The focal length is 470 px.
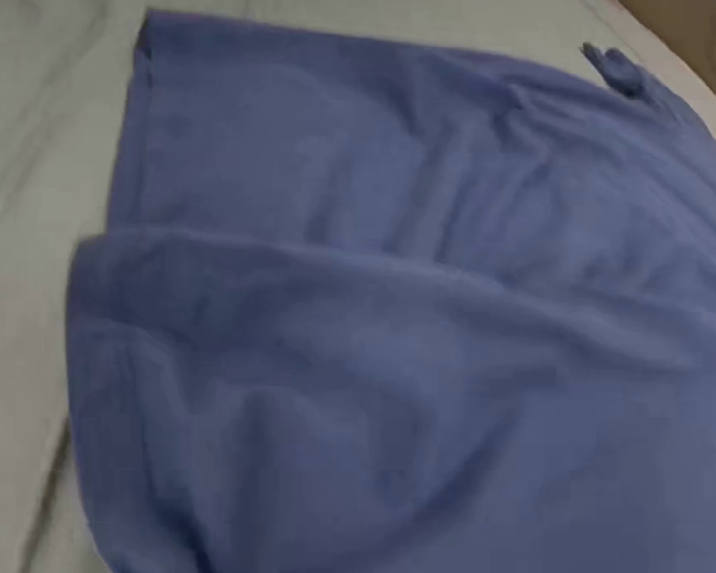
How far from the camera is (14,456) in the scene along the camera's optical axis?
11.2cm

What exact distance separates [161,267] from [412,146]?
0.488ft

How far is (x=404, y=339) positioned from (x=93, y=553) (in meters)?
0.126

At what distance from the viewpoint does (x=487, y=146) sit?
266mm

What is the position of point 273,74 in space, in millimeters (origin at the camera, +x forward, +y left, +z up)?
(259, 40, 124)

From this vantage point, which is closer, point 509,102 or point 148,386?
point 148,386

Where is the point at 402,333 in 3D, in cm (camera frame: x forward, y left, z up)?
(17.0, -1.6, -1.6)

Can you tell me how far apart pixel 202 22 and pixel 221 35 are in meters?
0.020

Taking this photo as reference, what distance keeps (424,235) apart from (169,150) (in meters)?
0.122

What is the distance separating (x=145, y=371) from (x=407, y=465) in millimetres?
90

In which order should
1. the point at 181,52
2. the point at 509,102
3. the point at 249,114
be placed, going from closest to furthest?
the point at 249,114 → the point at 181,52 → the point at 509,102

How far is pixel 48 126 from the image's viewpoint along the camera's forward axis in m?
0.209

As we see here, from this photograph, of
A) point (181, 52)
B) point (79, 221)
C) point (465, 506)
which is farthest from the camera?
point (181, 52)

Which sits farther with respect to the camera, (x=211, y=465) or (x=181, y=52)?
(x=181, y=52)

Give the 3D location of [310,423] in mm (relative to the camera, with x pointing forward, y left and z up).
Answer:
(143, 14, -43)

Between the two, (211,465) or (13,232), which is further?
(13,232)

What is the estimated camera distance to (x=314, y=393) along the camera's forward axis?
0.149m

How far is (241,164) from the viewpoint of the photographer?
20.9cm

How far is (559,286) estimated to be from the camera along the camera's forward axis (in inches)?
8.38

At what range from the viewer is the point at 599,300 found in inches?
8.45

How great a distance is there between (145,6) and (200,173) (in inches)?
9.10

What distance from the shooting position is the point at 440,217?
8.64 inches

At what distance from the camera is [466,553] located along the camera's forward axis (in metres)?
0.136
